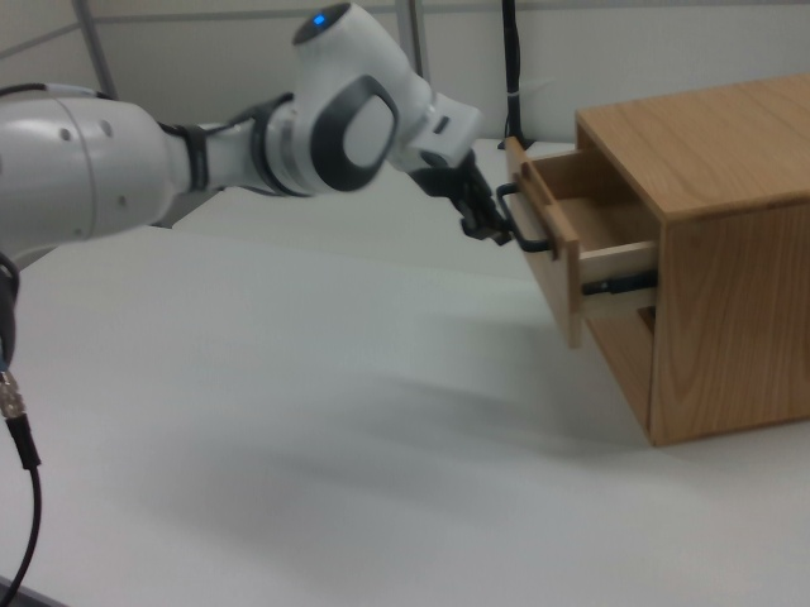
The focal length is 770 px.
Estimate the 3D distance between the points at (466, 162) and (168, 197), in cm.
35.7
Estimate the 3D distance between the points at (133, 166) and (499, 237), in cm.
48.8
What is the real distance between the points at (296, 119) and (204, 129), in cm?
9.7
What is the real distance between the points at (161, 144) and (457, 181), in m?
0.36
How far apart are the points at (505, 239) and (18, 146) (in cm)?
57.4
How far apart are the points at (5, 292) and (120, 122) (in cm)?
15.3
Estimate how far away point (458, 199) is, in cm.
87.5
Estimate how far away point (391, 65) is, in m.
0.76
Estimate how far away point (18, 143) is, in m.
0.53
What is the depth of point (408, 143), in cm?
79.9
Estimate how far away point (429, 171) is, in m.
0.84
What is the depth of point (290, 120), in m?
0.74
